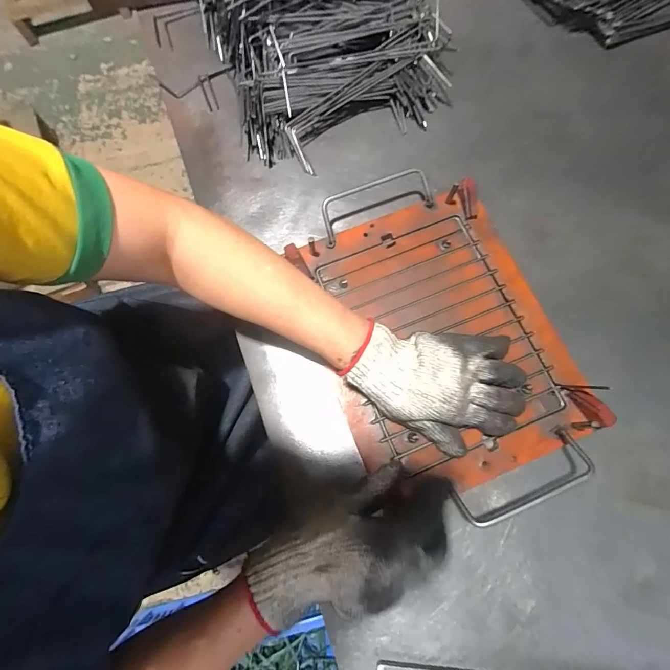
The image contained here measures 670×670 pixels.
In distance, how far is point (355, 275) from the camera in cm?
41.3

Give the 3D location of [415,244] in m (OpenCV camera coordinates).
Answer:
(0.095, -0.106, 0.423)

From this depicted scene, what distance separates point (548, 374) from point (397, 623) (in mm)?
287

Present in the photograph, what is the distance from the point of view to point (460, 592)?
0.34 m

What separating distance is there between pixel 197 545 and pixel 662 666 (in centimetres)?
45.6

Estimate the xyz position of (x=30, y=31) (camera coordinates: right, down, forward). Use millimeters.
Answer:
(-1177, -1175, 1389)

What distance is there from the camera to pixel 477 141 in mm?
481

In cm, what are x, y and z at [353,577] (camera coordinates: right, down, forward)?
(1.3, 16.4, 24.3)

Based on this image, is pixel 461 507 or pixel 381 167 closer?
pixel 461 507

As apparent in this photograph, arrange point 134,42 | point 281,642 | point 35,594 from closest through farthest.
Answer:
point 35,594 → point 281,642 → point 134,42

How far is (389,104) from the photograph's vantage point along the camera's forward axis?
486mm

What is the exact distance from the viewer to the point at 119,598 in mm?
236

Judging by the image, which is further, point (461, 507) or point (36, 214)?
point (461, 507)

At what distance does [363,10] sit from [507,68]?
22.0 cm

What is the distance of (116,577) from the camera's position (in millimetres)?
236

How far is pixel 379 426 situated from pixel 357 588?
15.1cm

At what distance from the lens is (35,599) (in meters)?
0.18

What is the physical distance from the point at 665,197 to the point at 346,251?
16.51 inches

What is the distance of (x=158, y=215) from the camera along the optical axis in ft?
0.86

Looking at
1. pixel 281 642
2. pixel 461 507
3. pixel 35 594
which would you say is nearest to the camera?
pixel 35 594

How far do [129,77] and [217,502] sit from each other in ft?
5.52

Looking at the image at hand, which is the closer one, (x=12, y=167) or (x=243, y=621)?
(x=12, y=167)

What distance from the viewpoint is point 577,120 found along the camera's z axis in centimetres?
48.1
